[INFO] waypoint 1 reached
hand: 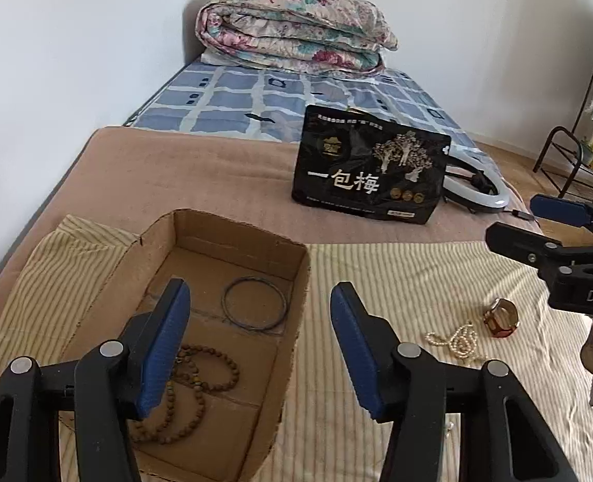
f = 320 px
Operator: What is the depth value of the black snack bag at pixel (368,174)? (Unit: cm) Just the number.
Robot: 46.8
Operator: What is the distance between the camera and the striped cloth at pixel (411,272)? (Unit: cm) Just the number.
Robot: 42.3
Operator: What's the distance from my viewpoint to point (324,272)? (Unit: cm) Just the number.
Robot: 40.3
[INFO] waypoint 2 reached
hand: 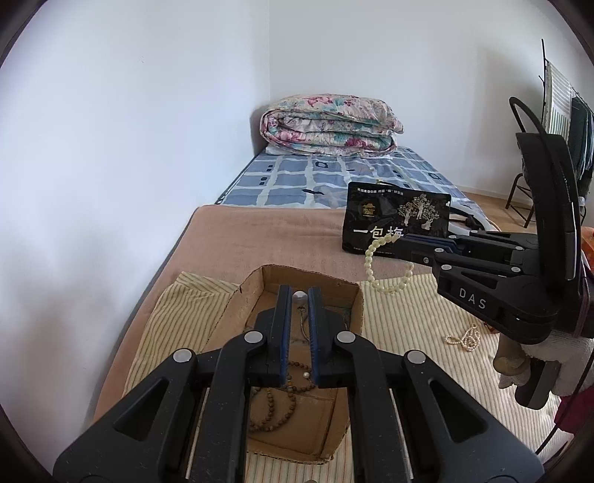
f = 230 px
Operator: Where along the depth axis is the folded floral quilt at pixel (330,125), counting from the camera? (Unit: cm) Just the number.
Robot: 105.2
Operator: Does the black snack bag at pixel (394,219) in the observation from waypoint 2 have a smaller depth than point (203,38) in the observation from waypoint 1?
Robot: Yes
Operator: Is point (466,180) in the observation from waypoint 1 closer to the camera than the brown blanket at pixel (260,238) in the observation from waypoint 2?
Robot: No
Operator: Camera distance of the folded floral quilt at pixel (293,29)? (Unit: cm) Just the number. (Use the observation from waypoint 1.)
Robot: 95.0
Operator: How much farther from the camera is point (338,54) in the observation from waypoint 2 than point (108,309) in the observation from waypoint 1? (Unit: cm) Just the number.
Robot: 91.5
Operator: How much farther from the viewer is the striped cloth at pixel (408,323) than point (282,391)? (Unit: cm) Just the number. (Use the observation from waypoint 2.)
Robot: 8.6
